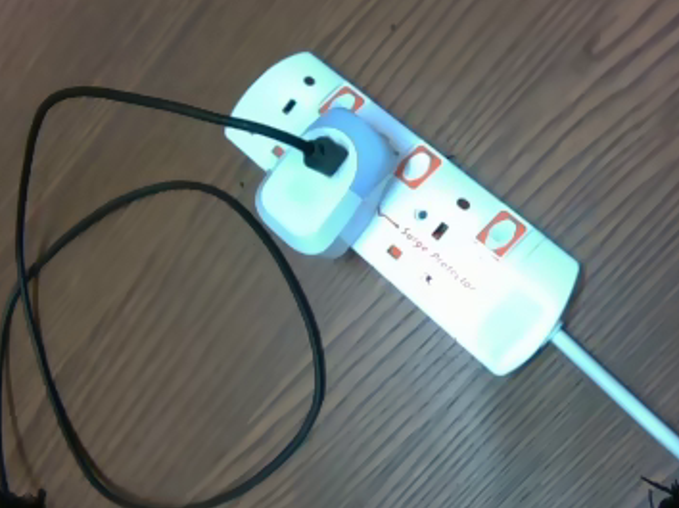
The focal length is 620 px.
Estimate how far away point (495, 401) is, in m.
0.317
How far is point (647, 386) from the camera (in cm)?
29.4
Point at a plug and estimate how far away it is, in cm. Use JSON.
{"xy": [323, 186], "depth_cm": 29.0}
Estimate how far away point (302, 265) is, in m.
0.356
